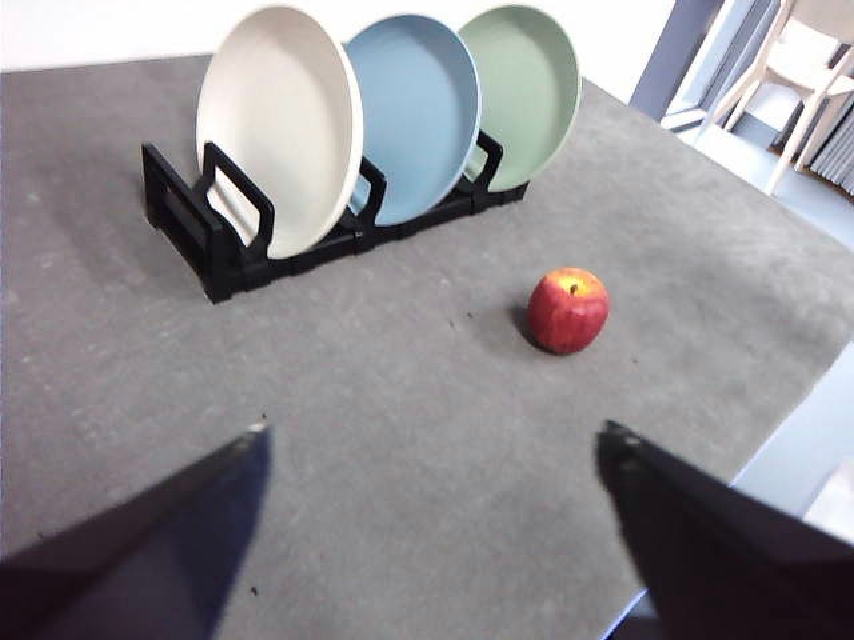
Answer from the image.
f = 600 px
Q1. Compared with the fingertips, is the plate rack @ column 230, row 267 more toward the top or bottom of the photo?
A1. Top

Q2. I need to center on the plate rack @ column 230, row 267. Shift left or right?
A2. left

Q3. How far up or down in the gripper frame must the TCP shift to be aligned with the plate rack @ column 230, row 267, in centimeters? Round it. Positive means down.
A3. 6

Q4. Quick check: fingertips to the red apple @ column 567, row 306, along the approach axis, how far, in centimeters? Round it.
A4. 38

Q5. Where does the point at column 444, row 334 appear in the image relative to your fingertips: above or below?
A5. Above

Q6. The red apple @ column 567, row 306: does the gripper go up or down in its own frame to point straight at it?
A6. down

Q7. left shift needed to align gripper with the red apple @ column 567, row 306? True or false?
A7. False

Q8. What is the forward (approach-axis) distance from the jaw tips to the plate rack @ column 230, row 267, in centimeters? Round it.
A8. 38

